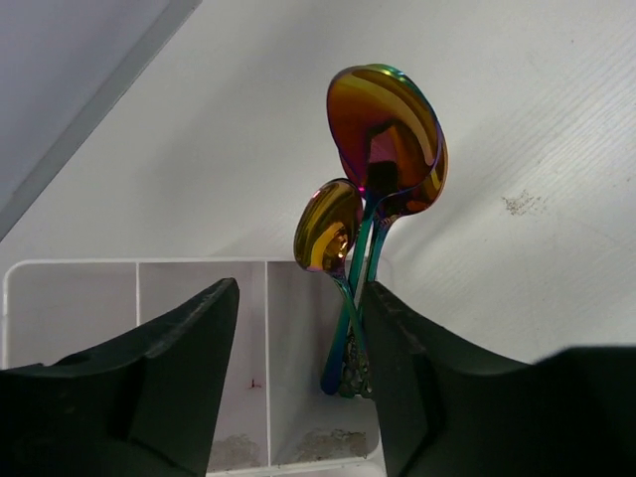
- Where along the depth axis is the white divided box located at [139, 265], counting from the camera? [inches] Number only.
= 6.4
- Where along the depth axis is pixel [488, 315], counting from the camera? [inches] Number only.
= 9.1
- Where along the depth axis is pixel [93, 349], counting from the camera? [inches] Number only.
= 3.2
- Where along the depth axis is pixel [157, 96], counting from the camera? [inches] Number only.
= 11.6
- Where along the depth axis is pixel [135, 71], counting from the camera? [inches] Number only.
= 11.8
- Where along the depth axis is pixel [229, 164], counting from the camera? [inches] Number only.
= 10.9
